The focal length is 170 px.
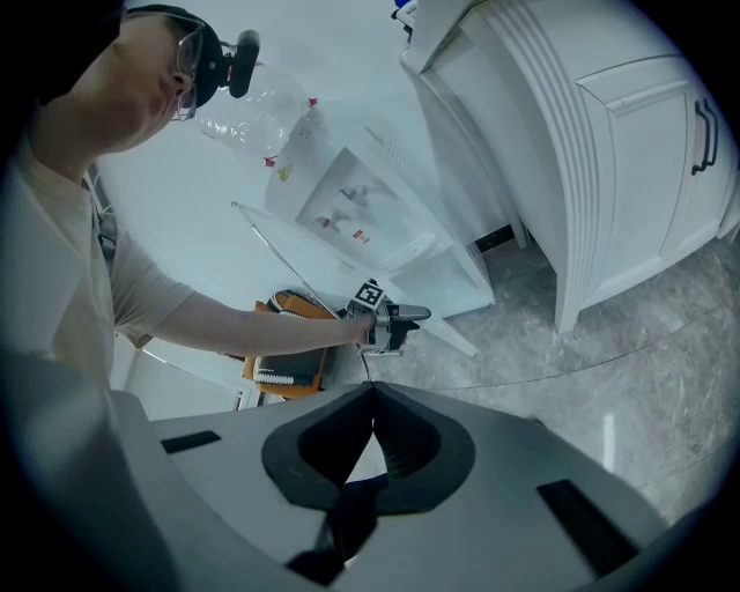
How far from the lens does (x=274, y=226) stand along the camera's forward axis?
79.9cm

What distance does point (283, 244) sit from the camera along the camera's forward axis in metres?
0.91

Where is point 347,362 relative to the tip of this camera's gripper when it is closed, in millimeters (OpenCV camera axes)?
(-187, 433, 1157)

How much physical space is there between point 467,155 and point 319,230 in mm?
540

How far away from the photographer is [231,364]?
2.46m

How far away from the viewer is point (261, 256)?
101.1 cm

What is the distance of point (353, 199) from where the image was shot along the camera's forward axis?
0.35 m

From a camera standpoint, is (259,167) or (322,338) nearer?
(322,338)

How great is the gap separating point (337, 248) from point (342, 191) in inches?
7.80

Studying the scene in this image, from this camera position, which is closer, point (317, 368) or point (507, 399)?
point (507, 399)

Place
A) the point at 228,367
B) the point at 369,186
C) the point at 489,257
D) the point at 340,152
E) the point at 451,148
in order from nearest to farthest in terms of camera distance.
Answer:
the point at 340,152 → the point at 369,186 → the point at 451,148 → the point at 489,257 → the point at 228,367

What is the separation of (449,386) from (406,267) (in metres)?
0.52

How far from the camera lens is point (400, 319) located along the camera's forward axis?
39.6cm

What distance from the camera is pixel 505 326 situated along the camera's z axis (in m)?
0.57

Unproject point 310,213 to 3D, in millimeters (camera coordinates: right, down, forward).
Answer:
(-161, -218, 408)

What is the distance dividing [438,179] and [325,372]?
1.55m

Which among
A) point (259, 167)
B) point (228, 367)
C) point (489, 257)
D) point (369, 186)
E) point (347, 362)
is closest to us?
point (369, 186)

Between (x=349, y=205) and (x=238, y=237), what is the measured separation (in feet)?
2.99

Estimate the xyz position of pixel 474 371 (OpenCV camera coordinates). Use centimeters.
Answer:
(39.1, 28.4, 59.0)

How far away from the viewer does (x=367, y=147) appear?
0.867ft

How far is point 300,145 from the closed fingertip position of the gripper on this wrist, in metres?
0.40

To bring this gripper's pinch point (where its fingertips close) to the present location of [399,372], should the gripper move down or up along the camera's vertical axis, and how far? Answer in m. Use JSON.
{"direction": "down", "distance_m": 0.337}

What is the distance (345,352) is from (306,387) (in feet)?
1.35

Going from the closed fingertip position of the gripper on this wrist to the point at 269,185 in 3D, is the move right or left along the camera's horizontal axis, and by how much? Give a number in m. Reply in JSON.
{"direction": "left", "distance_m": 0.238}

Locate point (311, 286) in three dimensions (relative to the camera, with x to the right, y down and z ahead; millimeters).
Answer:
(-455, -88, 1247)

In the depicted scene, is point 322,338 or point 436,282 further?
point 436,282

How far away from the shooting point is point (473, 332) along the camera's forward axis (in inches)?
26.29
